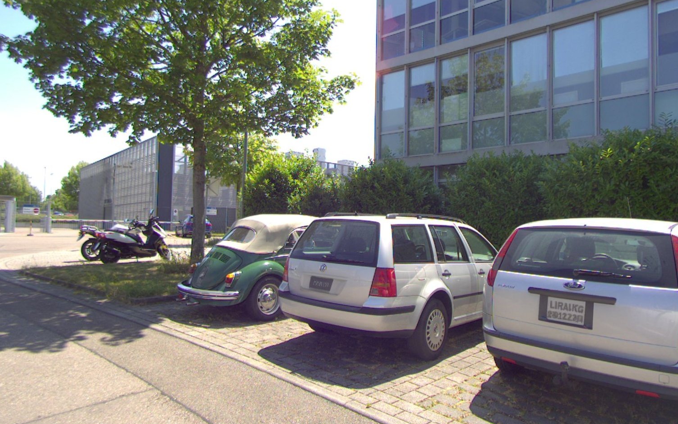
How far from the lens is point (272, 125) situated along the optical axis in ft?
37.8

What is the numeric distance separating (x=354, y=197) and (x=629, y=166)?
6.34 meters

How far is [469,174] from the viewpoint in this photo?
11.0m

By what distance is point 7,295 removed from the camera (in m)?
7.33

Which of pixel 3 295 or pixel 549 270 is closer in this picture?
pixel 549 270

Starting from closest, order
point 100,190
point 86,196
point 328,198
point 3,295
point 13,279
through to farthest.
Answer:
1. point 3,295
2. point 13,279
3. point 328,198
4. point 100,190
5. point 86,196

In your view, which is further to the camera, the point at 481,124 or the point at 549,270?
the point at 481,124

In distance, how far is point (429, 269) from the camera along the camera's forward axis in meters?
4.82

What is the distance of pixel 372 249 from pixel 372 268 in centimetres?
18

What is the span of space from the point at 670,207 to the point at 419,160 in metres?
8.48

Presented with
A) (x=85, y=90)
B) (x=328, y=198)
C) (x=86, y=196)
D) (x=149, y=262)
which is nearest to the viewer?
(x=85, y=90)

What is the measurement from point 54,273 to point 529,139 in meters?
12.6

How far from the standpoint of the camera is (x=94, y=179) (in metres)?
60.0

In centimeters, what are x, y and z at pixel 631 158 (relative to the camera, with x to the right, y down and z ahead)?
(520, -92, 803)

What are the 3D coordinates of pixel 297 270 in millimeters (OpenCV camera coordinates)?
(-455, 609, 4803)

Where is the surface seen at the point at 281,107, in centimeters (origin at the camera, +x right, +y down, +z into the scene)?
(-140, -246, 1078)

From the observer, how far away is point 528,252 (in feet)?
14.1

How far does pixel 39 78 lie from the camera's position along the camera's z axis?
352 inches

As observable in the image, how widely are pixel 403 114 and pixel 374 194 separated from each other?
551 centimetres

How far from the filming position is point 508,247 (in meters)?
3.84

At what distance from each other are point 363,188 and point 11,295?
790cm

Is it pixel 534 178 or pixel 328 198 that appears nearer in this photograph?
pixel 534 178

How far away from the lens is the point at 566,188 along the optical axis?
8.70m
